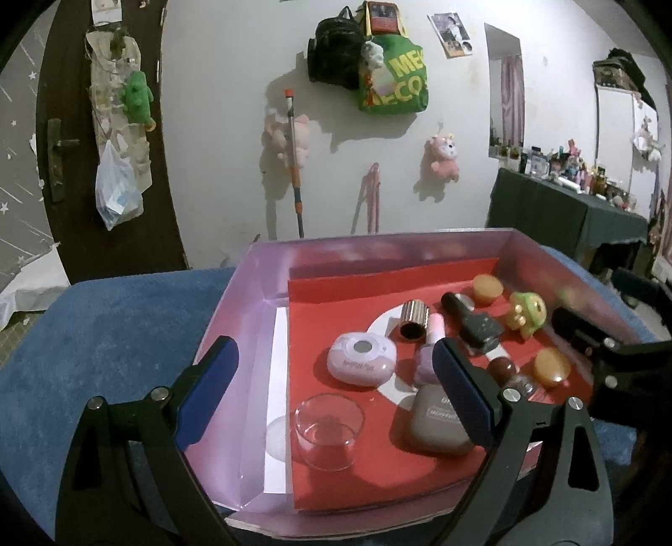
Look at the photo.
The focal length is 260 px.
Of point (279, 390) and point (235, 78), the more remote from the camera is point (235, 78).
In the real scene, point (436, 182) and point (235, 78) are separated by 1.147 meters, point to point.
Relative to the camera, point (436, 182) sits at a depth of 1.256 meters.
Looking at point (398, 479) and point (520, 99), what sits nearer the lens is point (398, 479).
